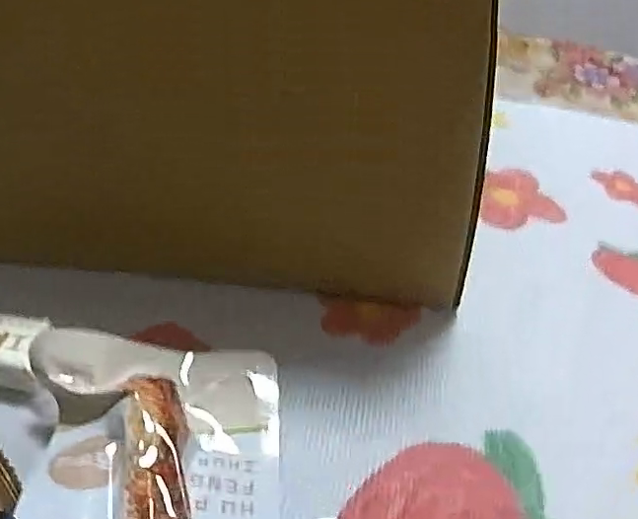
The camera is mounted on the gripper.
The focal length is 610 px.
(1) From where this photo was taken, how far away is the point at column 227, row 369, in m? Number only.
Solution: 0.173
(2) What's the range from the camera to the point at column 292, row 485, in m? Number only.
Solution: 0.149
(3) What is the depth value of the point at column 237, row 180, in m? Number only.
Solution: 0.183
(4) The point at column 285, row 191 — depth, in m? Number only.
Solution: 0.183
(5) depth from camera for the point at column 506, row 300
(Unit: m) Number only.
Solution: 0.208
